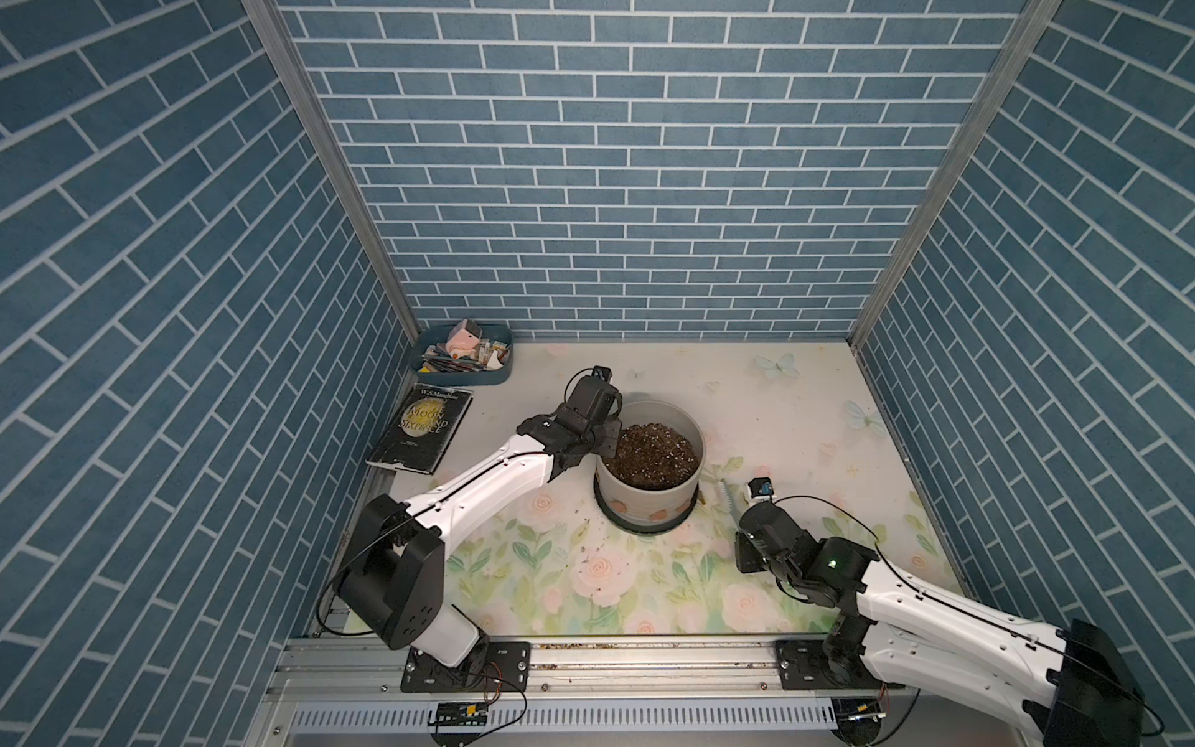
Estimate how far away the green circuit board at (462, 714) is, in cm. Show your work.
True size ≈ 8.2 cm
Edges: (437, 714), (488, 714)
Apparent size = 488 − 437 = 51 px
Focal length ≈ 460 px
Distance from the camera = focal length × true size / apparent size = 460 × 8.2 / 51 = 74.0 cm
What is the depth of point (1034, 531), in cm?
73.7
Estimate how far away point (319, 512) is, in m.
0.858
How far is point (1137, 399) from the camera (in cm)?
59.0
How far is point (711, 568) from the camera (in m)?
0.860
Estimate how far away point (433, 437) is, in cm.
101.5
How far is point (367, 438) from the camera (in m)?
1.031
